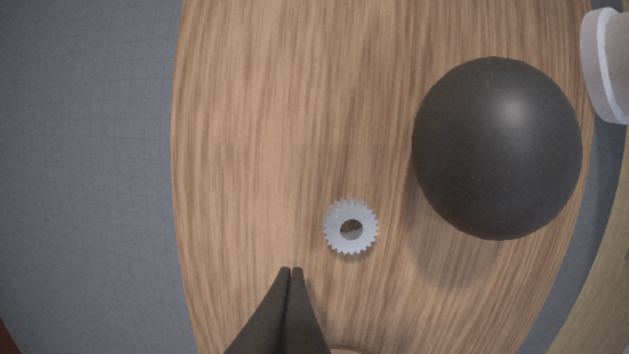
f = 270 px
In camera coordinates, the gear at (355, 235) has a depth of thirteen centimetres.
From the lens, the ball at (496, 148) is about six centimetres away.
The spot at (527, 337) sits seventeen centimetres from the camera.
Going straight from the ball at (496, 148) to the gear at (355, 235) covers eight centimetres.
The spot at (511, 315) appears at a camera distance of sixteen centimetres.
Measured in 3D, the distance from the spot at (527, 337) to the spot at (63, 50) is forty-two centimetres.
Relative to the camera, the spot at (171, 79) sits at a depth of twelve centimetres.
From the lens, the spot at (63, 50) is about eleven centimetres away.
